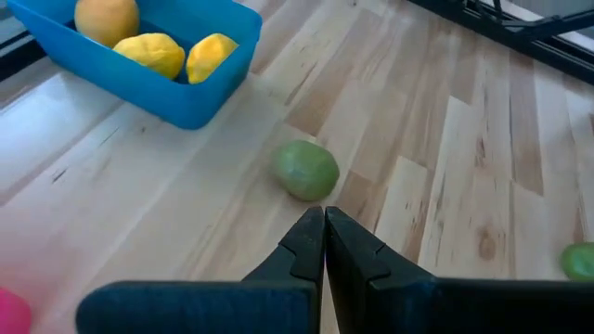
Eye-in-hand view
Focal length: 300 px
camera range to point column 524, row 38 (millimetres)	497
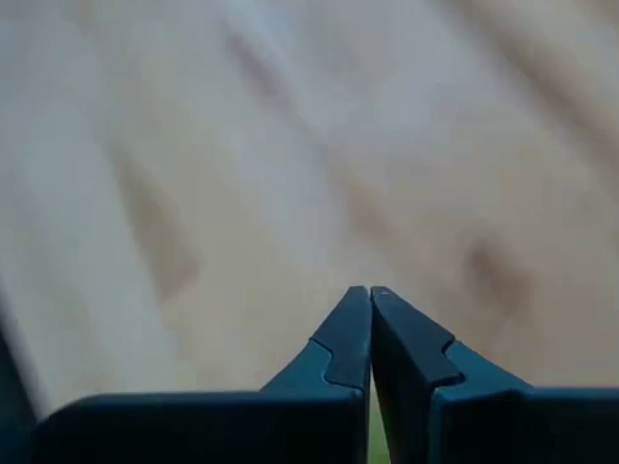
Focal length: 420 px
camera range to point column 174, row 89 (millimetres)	256
